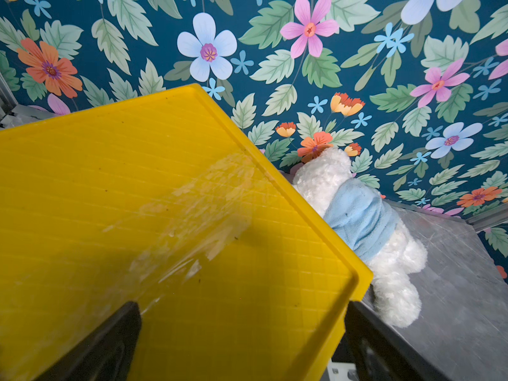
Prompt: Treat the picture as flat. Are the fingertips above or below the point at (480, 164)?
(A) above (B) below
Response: (B)

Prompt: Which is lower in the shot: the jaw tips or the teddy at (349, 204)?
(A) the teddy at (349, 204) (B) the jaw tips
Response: (B)

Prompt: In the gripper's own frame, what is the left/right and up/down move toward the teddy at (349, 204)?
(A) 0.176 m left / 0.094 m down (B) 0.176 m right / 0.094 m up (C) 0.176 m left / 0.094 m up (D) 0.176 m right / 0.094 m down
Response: (D)

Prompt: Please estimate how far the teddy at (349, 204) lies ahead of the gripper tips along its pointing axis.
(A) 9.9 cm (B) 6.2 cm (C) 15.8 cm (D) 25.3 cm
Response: (D)

